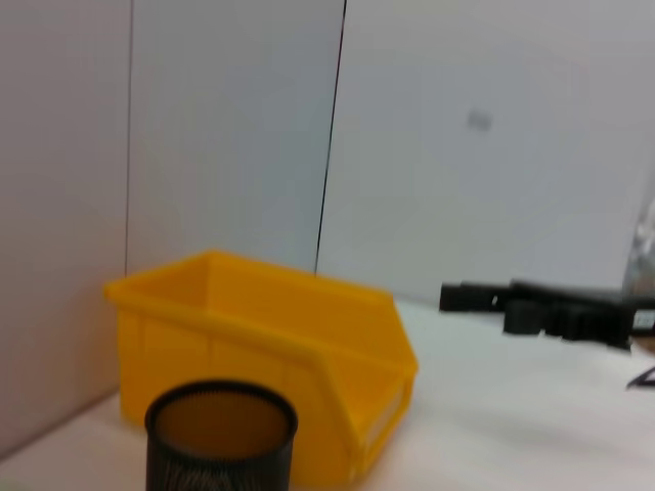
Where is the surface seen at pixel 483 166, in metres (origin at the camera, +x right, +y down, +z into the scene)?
(0.210, -0.107, 0.810)

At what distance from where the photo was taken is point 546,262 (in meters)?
0.81

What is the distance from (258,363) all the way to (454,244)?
475 mm

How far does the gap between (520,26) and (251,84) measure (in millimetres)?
346

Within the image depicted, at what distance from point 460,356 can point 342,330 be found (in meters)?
0.26

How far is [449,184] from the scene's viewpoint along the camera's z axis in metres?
0.83

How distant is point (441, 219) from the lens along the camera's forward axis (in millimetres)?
842

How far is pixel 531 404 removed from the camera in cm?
63.8

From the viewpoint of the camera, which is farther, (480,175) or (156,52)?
(480,175)

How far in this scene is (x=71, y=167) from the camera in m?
0.46

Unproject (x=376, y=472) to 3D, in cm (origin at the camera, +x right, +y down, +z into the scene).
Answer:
(4.3, 17.5, 49.1)

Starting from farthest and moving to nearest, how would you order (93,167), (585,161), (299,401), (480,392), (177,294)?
(585,161)
(480,392)
(177,294)
(93,167)
(299,401)

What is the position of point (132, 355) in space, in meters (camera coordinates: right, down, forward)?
(-0.145, 0.082, 0.482)

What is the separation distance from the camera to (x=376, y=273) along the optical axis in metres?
0.89

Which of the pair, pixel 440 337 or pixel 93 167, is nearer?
pixel 93 167

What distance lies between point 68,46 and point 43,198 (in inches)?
4.26

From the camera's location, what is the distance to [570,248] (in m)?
0.79

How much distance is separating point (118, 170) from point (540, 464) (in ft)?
1.40

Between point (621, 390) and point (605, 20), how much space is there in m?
0.42

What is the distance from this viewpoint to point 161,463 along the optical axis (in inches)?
12.54

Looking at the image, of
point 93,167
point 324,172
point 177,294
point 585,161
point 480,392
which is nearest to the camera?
point 93,167

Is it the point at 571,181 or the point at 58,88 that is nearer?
the point at 58,88

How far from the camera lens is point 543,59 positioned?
2.506 ft
